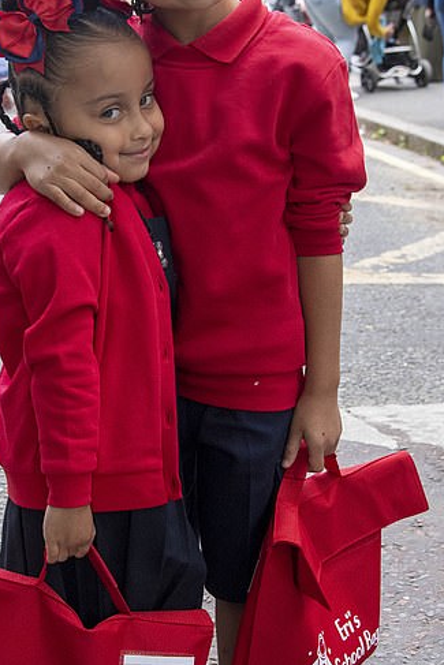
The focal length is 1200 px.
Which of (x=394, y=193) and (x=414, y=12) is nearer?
(x=394, y=193)

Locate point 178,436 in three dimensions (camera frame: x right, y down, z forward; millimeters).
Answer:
(-71, 169, 1936)

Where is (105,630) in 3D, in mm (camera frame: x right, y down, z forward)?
(-164, 421, 1677)

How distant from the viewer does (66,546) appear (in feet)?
5.63

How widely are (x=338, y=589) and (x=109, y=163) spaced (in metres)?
0.81

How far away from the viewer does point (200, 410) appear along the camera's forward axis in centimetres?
195

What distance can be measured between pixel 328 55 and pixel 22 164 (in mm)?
490

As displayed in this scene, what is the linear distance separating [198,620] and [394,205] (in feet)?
20.3

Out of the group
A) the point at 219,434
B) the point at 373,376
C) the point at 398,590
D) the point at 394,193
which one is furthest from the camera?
the point at 394,193

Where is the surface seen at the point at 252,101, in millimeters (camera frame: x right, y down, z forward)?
(44, -339, 1768)

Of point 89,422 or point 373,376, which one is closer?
point 89,422

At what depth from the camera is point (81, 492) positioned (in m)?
1.69

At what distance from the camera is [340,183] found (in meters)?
1.84

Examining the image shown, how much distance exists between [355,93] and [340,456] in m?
10.1

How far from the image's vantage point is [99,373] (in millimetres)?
1699

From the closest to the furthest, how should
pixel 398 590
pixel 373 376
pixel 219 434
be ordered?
pixel 219 434 → pixel 398 590 → pixel 373 376

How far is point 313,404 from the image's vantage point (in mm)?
1970

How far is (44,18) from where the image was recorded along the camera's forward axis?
1.66 metres

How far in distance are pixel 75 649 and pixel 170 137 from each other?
0.77 meters

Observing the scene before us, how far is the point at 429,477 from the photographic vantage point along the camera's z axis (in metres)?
3.52

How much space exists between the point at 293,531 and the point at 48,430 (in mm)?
453

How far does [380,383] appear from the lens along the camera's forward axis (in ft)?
14.2

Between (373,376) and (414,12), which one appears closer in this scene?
(373,376)
